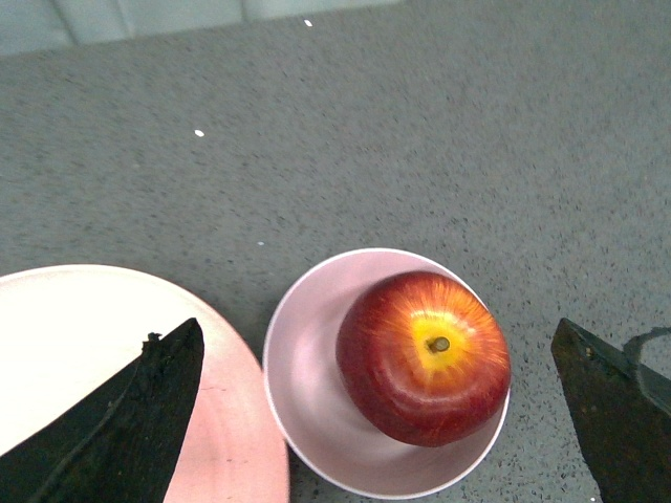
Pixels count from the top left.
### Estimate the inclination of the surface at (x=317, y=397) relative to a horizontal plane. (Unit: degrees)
31

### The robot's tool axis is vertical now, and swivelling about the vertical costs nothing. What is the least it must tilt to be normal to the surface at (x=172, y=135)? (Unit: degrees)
0

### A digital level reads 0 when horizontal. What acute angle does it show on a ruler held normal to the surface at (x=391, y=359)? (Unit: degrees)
68

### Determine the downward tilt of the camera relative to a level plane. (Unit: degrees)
59

